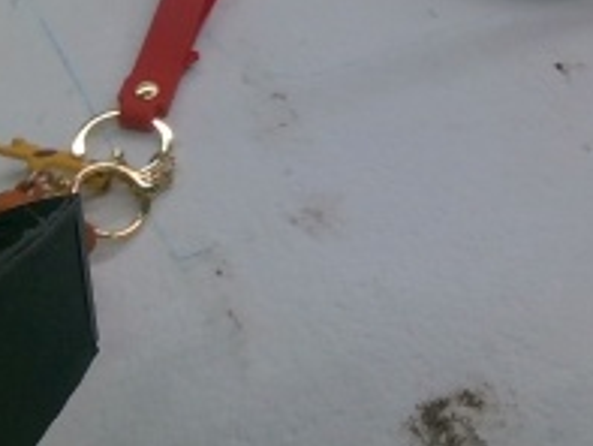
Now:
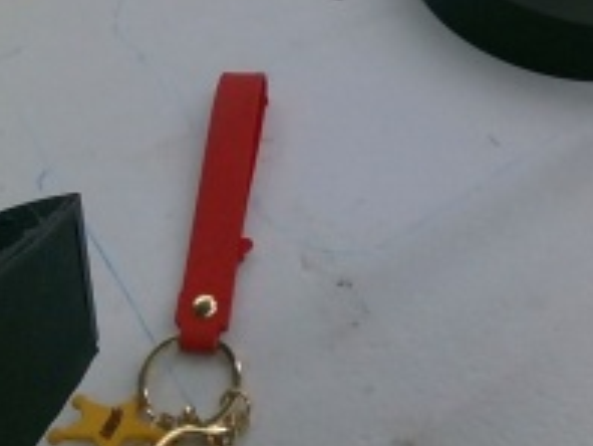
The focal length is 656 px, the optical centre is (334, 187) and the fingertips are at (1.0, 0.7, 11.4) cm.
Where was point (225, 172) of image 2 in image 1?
[182, 2]
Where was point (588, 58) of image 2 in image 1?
out of view
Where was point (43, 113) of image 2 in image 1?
out of view
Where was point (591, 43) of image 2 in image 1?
out of view
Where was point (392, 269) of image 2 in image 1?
[324, 91]
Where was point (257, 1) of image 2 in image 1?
out of view
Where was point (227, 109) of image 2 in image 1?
out of view
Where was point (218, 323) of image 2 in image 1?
[157, 105]
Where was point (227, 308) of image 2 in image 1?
[167, 100]
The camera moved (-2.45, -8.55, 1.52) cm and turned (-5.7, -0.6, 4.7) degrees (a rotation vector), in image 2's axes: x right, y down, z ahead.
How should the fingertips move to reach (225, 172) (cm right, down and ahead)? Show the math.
In image 1: (182, 2)
Lens distortion: small
With the camera's turn undone = (182, 2) rotated by (5.7, 0.6, -4.7) degrees = (167, -57)
Disparity in y = -57 − 172 = -229 px
Pixels from centre = -57 − 187 = -244 px
Depth = (focal length × move down − pixels from centre × move ahead) / disparity = (656 × (-8.55) − (-244) × 1.52) / (-229) = (-5608.8 − (-370.88)) / (-229) = -5237.92 / (-229) = 22.9 cm
Right of the camera = (x − centre x) × depth / focal length = (225 − 334) × 22.9 / 656 = -3.8 cm
Down from the camera = (y − centre y) × depth / focal length = (172 − 187) × 22.9 / 656 = -0.5 cm
From the fingertips = (right, down, depth) − fingertips = (-3.8, -0.5, 22.9) − (1.0, 0.7, 11.4) = (-4.8, -1.2, 11.5) cm
Would closing now pinch that exact spot? no
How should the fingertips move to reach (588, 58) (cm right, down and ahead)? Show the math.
In image 1: out of view, so can't triangulate
Depth ≈ 26.0 cm
Right of the camera = (x − centre x) × depth / focal length = (588 − 334) × 26.0 / 656 = 10.1 cm
Down from the camera = (y − centre y) × depth / focal length = (58 − 187) × 26.0 / 656 = -5.1 cm
From the fingertips = (right, down, depth) − fingertips = (10.1, -5.1, 26.0) − (1.0, 0.7, 11.4) = (9.1, -5.8, 14.6) cm
Would closing now pinch that exact spot? no
